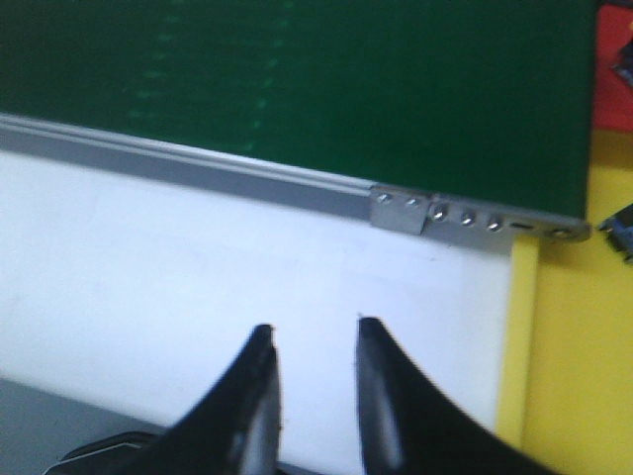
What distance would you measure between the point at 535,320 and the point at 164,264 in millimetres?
244

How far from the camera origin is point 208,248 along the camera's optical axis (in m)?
0.339

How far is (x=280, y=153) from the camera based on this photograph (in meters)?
0.278

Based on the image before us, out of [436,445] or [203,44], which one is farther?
[203,44]

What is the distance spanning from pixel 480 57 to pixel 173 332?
25.6cm

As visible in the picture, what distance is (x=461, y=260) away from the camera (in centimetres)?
31.8

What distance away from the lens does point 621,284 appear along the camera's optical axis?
30.2 cm

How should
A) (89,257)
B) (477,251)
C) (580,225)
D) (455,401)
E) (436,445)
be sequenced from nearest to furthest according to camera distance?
(436,445)
(580,225)
(455,401)
(477,251)
(89,257)

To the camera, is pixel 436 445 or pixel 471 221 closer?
pixel 436 445

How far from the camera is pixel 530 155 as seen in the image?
0.262 metres

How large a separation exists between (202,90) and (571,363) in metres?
0.275

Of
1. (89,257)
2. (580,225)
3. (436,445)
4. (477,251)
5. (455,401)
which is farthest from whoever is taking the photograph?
(89,257)

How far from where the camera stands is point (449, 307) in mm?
309

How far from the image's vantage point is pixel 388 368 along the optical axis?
8.9cm

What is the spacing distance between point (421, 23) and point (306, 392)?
0.775ft

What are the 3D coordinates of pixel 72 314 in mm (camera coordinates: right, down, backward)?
(-163, 60, -333)

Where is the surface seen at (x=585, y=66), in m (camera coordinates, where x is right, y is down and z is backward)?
(0.153, -0.090, -0.277)

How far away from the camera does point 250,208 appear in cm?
34.6

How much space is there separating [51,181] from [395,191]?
0.263m

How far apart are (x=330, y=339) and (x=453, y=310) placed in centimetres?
8.0

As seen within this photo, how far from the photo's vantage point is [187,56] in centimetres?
30.7

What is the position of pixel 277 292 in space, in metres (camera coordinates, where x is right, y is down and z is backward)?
(-0.024, 0.044, -0.324)

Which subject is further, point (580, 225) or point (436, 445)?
point (580, 225)
